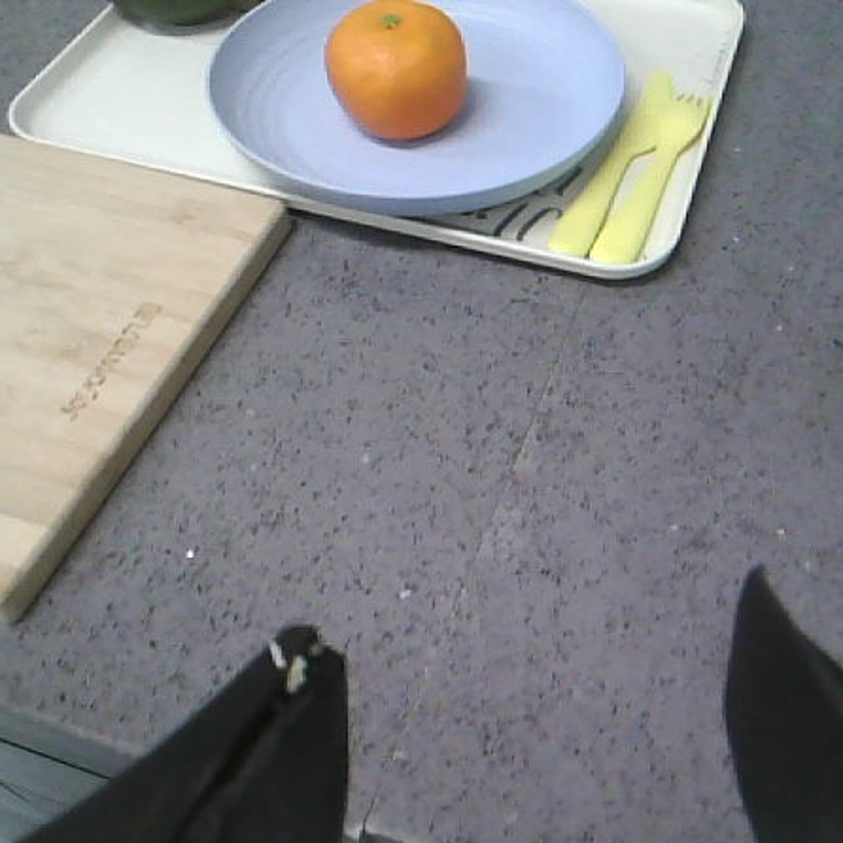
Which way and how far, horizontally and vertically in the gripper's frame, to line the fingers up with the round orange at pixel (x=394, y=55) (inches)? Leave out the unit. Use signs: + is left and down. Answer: (2.5, -3.3)
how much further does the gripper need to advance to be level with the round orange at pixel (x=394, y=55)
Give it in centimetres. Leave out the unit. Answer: 40.2
